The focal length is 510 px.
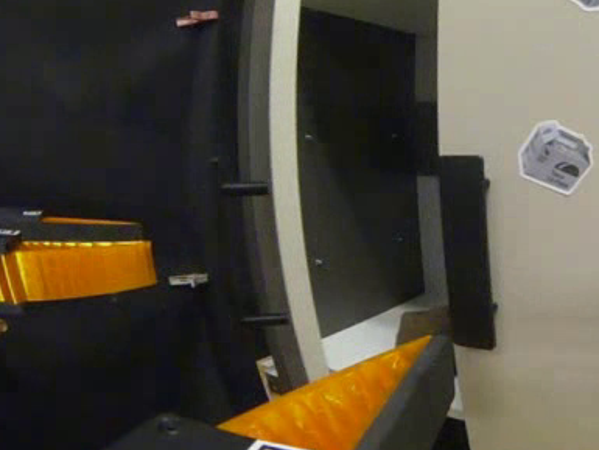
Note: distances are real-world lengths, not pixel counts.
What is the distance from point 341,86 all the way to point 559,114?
1.241ft

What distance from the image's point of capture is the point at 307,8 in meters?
0.531

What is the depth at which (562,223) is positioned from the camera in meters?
0.256

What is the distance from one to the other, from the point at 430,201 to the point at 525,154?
446 mm

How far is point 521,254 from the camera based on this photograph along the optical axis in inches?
10.95

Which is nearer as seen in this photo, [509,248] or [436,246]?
[509,248]

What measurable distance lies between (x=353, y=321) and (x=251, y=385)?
2.209ft

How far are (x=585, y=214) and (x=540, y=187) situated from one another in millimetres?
32

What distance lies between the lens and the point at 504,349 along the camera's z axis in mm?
305

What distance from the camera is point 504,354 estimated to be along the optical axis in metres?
0.307

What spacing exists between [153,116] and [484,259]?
3.022 feet

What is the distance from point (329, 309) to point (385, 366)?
474mm

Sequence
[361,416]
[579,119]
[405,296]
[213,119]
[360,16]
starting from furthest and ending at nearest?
[213,119], [405,296], [360,16], [579,119], [361,416]

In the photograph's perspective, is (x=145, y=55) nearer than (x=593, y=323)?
No

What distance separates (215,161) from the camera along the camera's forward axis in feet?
3.799

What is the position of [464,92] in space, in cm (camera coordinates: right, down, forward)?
(9.8, -9.1, 27.7)

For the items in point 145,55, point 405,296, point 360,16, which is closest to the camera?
point 360,16

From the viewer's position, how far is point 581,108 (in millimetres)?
231

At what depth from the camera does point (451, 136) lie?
0.290 m

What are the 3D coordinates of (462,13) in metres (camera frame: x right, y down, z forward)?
(0.093, -0.147, 0.266)

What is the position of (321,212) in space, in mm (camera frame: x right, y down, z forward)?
(26, -17, 590)

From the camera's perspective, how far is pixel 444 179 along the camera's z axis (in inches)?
11.09

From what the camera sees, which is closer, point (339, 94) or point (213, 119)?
point (339, 94)
